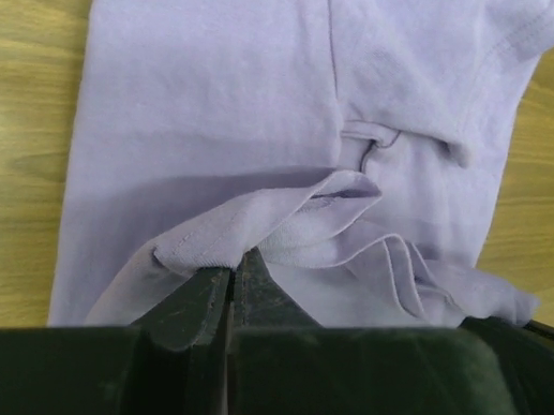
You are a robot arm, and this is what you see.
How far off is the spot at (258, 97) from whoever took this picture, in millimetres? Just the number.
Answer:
174
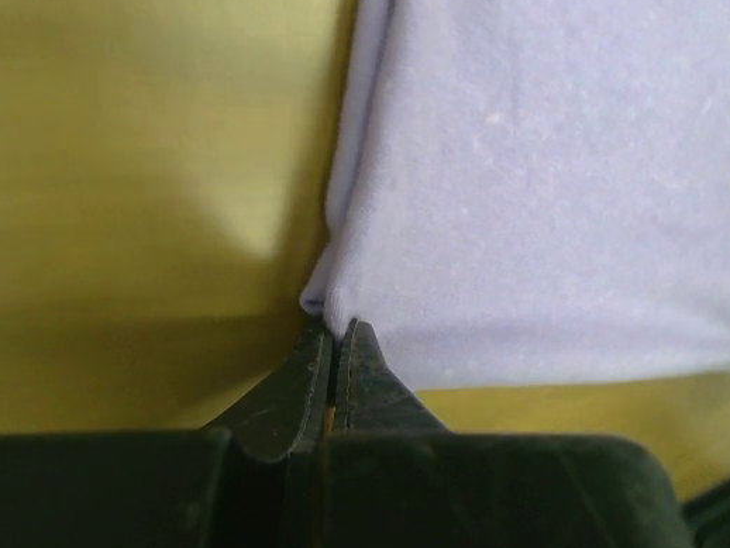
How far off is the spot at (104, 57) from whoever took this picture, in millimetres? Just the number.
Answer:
104
